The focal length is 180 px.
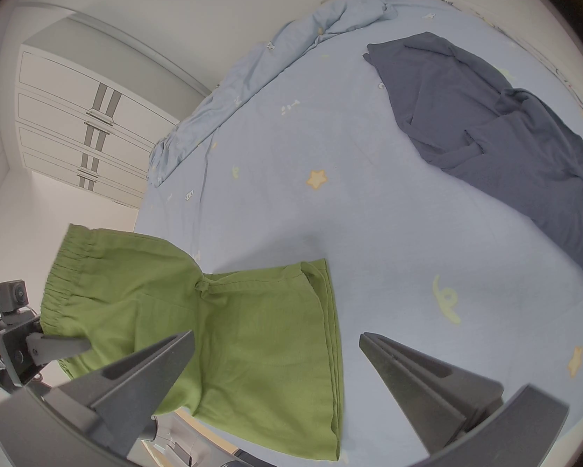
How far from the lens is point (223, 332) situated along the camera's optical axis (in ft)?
0.844

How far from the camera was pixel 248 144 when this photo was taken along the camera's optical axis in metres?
0.424

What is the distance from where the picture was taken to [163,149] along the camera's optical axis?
87.5cm

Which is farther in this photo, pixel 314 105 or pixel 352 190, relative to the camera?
pixel 314 105

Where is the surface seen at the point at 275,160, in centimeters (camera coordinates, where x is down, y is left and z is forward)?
(-14.4, 2.9, 34.5)

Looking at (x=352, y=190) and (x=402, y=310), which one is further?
(x=352, y=190)

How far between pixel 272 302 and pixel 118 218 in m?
2.978

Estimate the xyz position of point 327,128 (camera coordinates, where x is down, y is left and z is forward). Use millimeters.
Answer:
(-185, -67, 298)

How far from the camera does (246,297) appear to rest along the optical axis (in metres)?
0.252

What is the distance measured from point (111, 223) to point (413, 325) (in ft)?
10.553

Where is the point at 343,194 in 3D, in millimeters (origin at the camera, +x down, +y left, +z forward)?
(-53, -72, 244)

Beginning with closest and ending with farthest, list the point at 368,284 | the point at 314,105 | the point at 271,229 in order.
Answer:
the point at 368,284
the point at 271,229
the point at 314,105

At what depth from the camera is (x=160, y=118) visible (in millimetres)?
966

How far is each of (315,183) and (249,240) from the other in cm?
14.9

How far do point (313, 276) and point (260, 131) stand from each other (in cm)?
37.9

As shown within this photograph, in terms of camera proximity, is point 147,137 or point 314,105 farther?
point 147,137

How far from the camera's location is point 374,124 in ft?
0.821

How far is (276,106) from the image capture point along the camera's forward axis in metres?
0.418

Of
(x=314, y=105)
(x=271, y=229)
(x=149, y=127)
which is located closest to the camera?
(x=271, y=229)

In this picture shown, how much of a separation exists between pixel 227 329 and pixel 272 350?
0.096 meters

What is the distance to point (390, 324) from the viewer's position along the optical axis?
16.5 centimetres

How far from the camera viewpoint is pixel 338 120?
291mm

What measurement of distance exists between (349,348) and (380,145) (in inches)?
10.49
